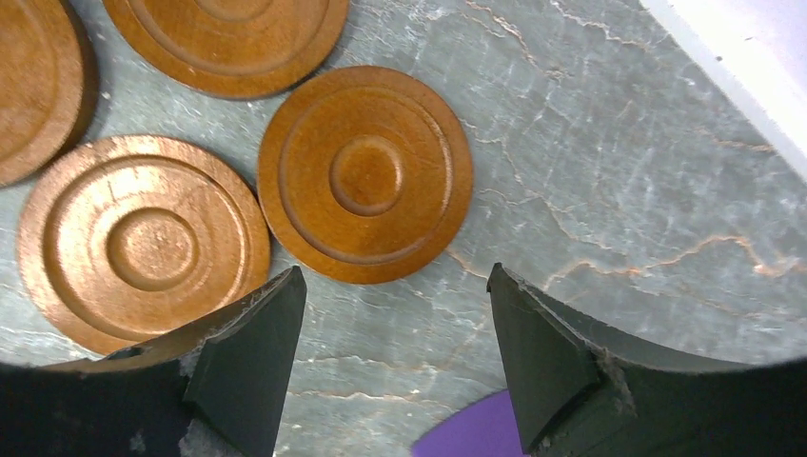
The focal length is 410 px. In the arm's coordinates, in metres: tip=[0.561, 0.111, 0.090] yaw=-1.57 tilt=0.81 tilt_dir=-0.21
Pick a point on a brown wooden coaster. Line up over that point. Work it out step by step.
Brown wooden coaster: at (365, 167)
Going straight down, the gripper lands at: (371, 250)
Error right in the image ≈ -0.002 m
Error up in the image ≈ 0.043 m
Image right, in the arm's axes = (cos(yaw), sin(yaw)) = (cos(-1.57), sin(-1.57)) = (0.001, -1.000)
Image up, in the arm's axes = (-sin(yaw), cos(yaw)) = (1.000, 0.001)
Move = error right × image right + error up × image up = -0.002 × (0.001, -1.000) + 0.043 × (1.000, 0.001) = (0.043, 0.002) m
Goal = tip + move = (0.561, 0.111) + (0.043, 0.002) = (0.604, 0.113) m
Distance to move = √(0.043² + 0.002²) = 0.043 m
Already lined up (within 0.02 m)? 0.043 ≥ 0.02, so no
